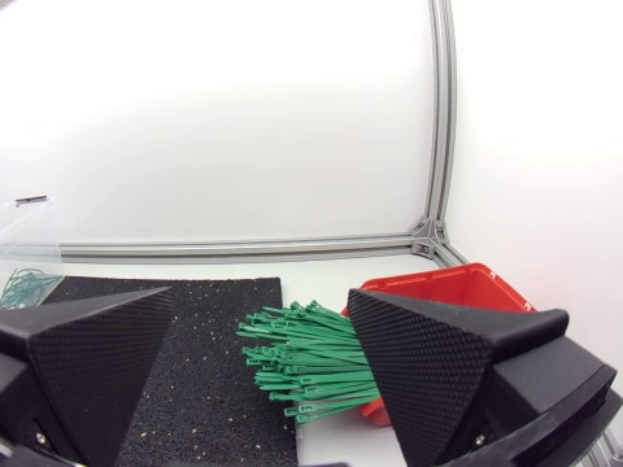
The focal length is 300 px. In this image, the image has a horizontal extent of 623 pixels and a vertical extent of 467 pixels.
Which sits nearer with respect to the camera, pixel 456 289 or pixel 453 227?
pixel 456 289

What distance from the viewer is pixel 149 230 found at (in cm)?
60.1

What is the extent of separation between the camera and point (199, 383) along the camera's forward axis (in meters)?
0.314

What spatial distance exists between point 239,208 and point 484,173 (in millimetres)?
511

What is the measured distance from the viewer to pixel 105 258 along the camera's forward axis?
56.4 cm

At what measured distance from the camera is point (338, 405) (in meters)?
0.234

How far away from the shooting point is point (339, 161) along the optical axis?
0.606 metres

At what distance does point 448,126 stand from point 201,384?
0.655 metres

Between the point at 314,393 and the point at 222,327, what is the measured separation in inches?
8.92

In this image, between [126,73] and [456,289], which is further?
[126,73]

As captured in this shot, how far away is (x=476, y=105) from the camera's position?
0.480 metres

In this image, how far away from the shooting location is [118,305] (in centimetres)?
6.2

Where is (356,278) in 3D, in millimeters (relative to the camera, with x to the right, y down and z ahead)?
(90, 89, 581)

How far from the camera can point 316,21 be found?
475 mm

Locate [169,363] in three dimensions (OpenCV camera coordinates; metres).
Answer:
(-0.182, 0.179, 0.334)

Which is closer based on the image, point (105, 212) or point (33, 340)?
point (33, 340)

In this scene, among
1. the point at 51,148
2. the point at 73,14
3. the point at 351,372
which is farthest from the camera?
the point at 51,148

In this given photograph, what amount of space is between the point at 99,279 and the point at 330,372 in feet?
1.627

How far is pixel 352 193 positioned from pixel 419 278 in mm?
318

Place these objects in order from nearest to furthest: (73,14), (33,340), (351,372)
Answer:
1. (33,340)
2. (351,372)
3. (73,14)

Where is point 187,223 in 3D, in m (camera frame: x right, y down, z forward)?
(-0.271, -0.020, 0.609)

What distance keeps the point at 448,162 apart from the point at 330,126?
0.278 m

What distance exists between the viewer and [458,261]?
567 millimetres
